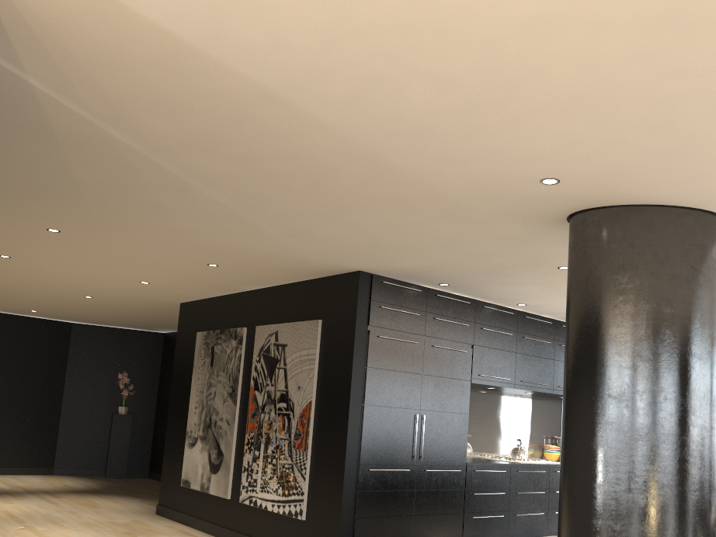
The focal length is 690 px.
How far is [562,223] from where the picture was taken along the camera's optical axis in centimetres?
440

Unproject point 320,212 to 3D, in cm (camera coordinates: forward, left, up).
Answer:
(458, 25, 37)

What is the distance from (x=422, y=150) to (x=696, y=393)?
2029 millimetres

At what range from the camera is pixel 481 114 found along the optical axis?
2997mm

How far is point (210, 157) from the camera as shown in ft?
12.3

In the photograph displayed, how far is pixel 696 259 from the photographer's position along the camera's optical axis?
3875mm

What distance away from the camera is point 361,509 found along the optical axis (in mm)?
5900

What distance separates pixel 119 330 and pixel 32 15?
432 inches

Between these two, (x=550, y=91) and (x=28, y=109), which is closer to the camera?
(x=550, y=91)

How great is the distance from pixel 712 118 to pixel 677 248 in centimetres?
119

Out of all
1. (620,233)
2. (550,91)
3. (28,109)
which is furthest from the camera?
(620,233)

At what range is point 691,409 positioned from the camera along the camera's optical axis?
369 centimetres

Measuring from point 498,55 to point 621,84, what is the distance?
20.4 inches

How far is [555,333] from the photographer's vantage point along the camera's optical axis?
802 cm

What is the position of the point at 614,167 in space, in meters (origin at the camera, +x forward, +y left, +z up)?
(3.44, -1.27, 0.50)

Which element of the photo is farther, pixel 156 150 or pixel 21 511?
pixel 21 511

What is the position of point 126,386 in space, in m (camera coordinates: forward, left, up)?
(12.67, 4.31, -2.19)

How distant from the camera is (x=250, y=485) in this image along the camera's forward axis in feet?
22.7

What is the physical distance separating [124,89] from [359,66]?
1070 millimetres

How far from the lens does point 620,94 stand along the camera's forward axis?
2727 millimetres

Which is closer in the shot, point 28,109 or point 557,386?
point 28,109

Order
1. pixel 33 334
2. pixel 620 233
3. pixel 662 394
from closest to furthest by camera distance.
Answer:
1. pixel 662 394
2. pixel 620 233
3. pixel 33 334

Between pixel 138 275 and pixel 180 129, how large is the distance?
4247mm
